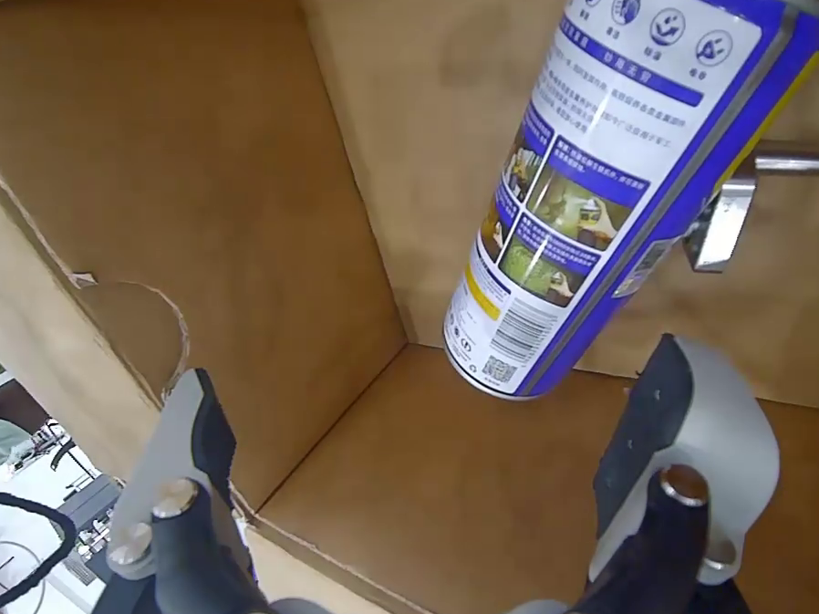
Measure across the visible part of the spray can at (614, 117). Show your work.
True size ≈ 5.9 cm
Opposite edges: (535, 87), (737, 165)
Size in pixels = sqrt((737 - 535)^2 + (165 - 87)^2) = 217 px
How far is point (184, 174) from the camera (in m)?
0.167
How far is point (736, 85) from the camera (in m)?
0.093
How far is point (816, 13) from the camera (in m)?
0.082
